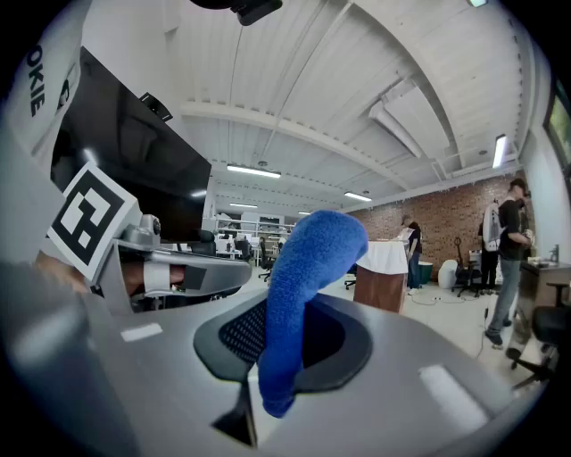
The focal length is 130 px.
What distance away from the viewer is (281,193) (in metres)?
4.741

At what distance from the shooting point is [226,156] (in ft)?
8.750

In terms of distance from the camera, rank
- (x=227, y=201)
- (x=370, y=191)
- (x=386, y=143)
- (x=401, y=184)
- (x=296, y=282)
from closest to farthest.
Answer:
(x=296, y=282)
(x=386, y=143)
(x=401, y=184)
(x=370, y=191)
(x=227, y=201)

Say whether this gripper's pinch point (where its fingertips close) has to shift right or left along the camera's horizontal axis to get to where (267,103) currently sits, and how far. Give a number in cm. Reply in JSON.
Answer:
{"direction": "left", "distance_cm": 25.8}

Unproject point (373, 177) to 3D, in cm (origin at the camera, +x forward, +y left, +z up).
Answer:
(301.6, -221.1, 122.6)

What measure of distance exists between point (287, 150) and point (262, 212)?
2581 mm

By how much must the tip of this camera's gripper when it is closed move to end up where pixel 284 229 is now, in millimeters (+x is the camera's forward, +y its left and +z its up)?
(4516, 94, -114)

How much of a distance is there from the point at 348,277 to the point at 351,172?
273.7cm

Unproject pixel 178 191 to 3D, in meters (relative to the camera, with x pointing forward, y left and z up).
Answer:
(0.749, 0.724, 0.224)

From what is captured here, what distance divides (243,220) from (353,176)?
360.7cm

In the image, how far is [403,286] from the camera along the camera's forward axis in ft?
2.451

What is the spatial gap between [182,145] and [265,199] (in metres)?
4.124

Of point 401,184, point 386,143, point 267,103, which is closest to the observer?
point 267,103

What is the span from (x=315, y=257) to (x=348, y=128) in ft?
8.041

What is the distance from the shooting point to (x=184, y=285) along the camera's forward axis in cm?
8.6

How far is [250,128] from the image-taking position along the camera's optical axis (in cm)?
188.9

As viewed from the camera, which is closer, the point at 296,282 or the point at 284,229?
the point at 296,282

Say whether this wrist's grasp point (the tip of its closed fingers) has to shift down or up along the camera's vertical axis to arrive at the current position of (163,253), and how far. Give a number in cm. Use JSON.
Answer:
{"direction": "up", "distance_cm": 3.2}

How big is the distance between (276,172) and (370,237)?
372.0cm

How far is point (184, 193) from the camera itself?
2.619 feet

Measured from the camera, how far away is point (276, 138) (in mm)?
2142

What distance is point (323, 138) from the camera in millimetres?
1942

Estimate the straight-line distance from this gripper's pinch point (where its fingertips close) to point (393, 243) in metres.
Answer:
1.061

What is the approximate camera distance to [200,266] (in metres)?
0.095

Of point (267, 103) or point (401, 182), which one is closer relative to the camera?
point (267, 103)

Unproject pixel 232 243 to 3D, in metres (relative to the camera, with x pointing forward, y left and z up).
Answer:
(2.732, 1.159, -0.387)

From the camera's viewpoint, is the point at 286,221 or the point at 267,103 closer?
the point at 267,103
